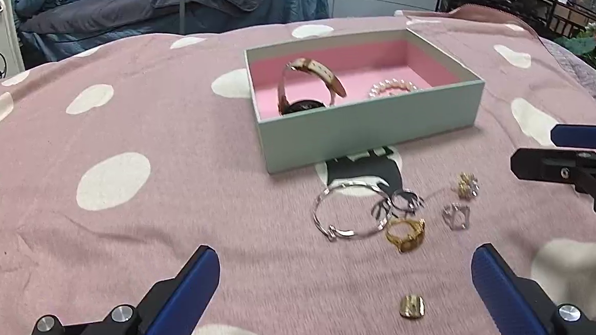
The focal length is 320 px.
- is the small gold charm at x=414, y=240 thinner than 10 mm across
Answer yes or no.
- no
- Identify whichever of the small gold charm at x=414, y=240 and the brown watch lies farther from the camera. Reply in plain English.
- Seen from the camera, of the small gold charm at x=414, y=240 and the brown watch the further one is the brown watch.
- I need the actual distance from the small gold charm at x=414, y=240 to the brown watch at x=306, y=65, not the on-screen one. Reply in plain English.
- The brown watch at x=306, y=65 lies at a distance from the small gold charm at x=414, y=240 of about 165 mm.
